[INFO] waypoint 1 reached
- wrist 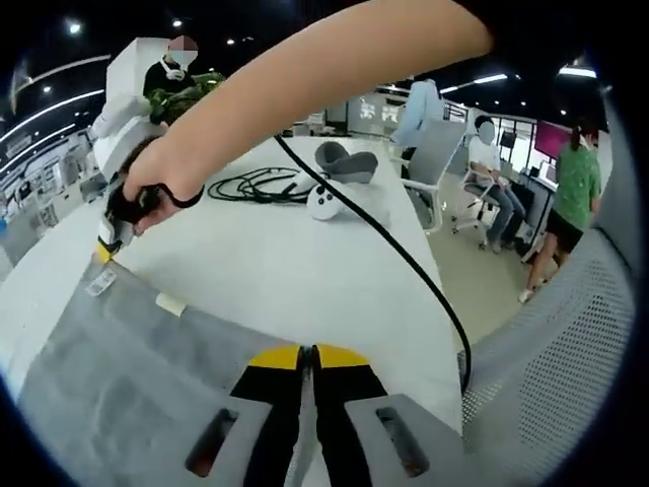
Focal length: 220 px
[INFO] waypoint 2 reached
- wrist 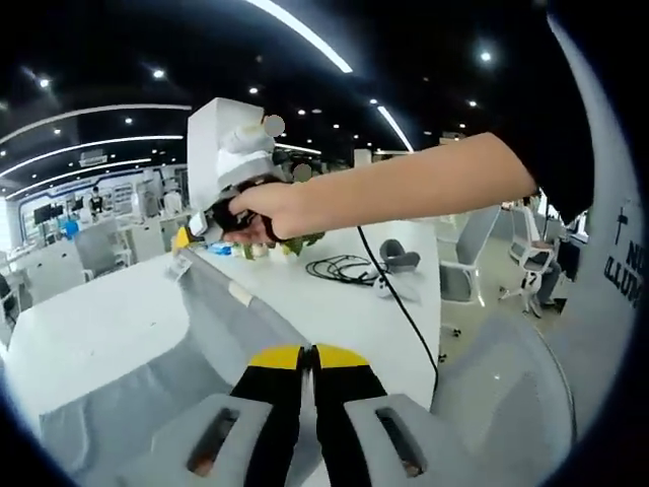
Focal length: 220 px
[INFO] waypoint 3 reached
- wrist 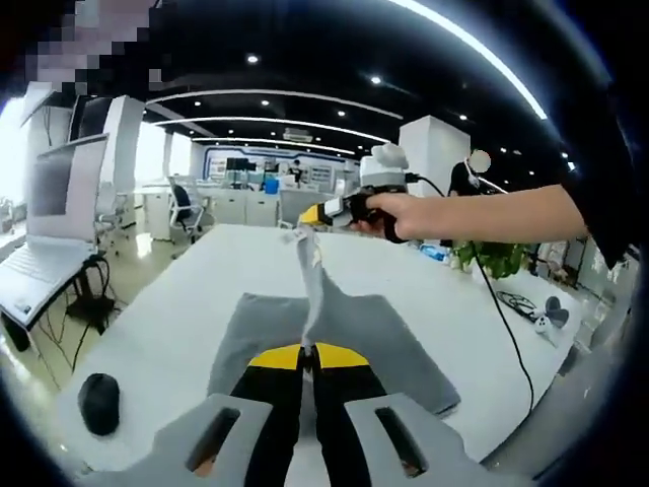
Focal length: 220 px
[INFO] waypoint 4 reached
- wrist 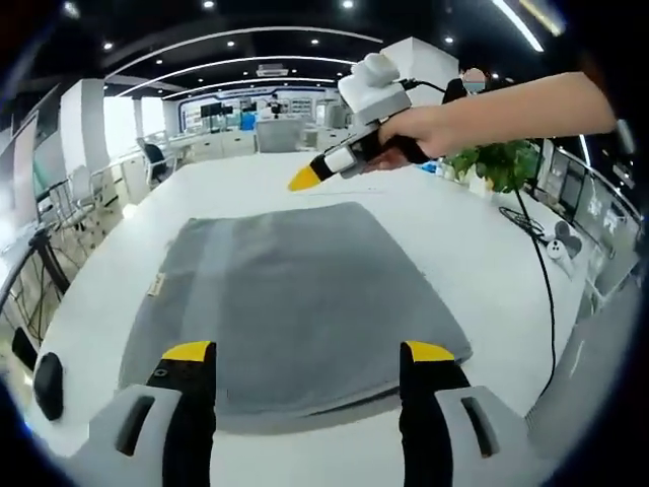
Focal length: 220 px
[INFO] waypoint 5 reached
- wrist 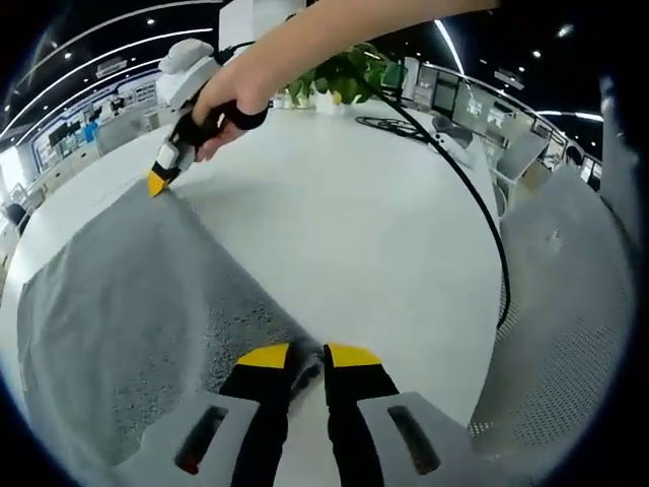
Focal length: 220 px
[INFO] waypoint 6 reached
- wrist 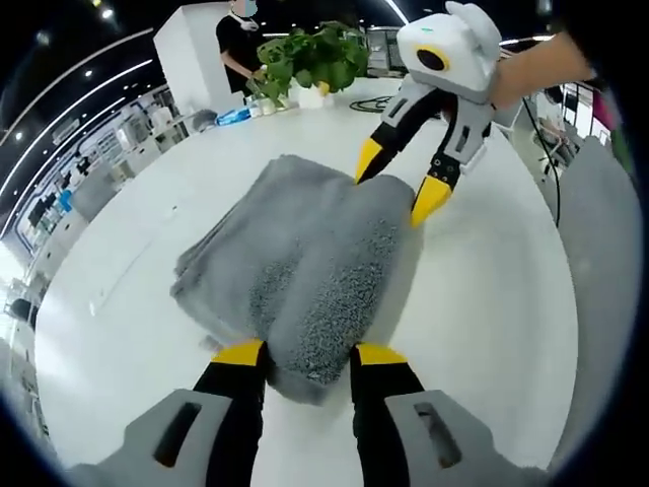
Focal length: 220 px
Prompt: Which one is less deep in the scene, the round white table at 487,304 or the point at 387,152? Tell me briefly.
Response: The round white table at 487,304, I think.

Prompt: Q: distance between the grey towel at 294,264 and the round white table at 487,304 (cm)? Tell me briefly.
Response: Around 15.8 cm.

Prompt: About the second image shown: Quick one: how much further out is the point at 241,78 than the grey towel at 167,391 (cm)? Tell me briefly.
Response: The gap is 221.8 cm.

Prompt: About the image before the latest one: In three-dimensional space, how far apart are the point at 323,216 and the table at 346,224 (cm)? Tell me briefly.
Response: It's about 2.5 cm.

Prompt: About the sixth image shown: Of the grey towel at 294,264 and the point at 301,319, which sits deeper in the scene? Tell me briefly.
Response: That's the grey towel at 294,264.

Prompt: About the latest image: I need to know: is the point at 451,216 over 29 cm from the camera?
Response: nope

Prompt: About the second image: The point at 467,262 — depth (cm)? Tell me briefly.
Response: Close to 100.8 cm.

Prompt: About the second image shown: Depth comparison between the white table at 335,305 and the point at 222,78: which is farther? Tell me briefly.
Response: That's the point at 222,78.

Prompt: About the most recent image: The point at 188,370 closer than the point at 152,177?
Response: yep

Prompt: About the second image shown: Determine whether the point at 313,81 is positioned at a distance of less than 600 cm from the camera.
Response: yep

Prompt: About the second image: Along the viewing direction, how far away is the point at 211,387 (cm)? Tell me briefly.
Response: 26.4 cm, roughly.

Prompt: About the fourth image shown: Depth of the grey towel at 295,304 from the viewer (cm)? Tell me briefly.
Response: 22.7 cm.

